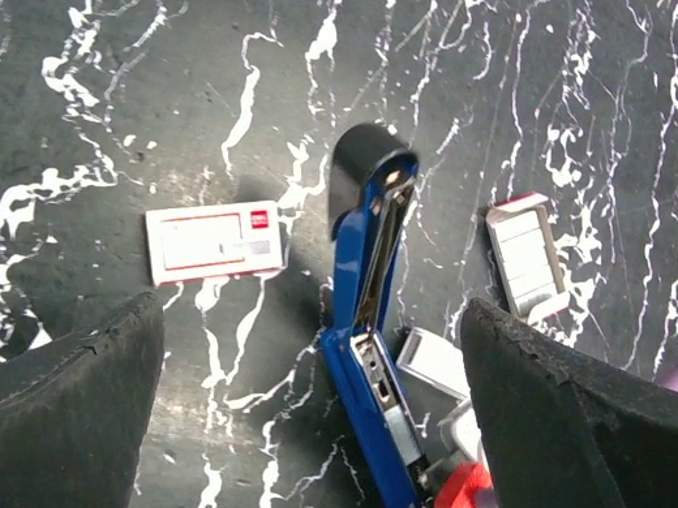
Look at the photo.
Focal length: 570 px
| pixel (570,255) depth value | 40.0 cm |
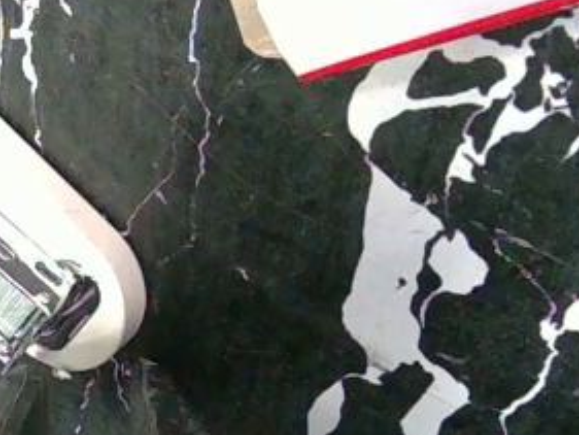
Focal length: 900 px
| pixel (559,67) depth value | 10.9 cm |
